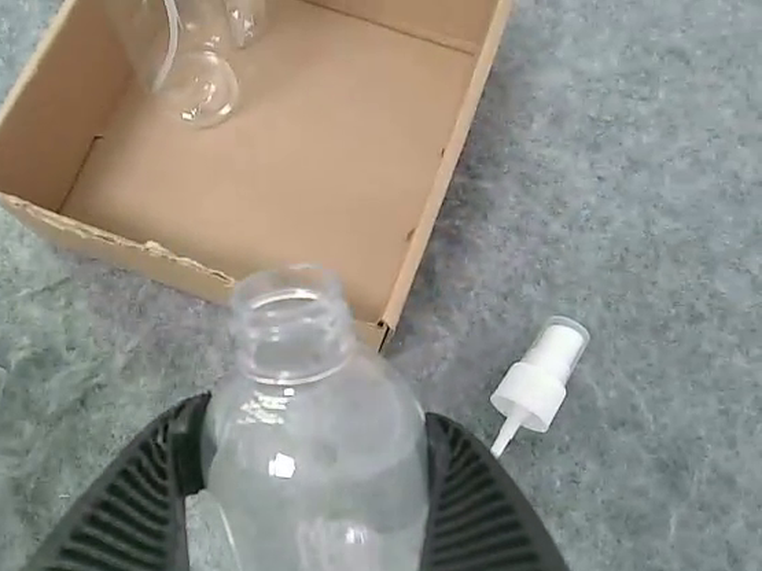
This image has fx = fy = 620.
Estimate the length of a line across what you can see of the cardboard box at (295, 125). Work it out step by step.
Actual size ≈ 16.0 cm
Opposite edges: (44, 37), (450, 179)
Size in pixels = sqrt((450 - 44)^2 + (179 - 37)^2) = 430 px
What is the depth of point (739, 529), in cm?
24.1
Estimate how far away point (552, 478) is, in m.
0.246
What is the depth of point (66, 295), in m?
0.270
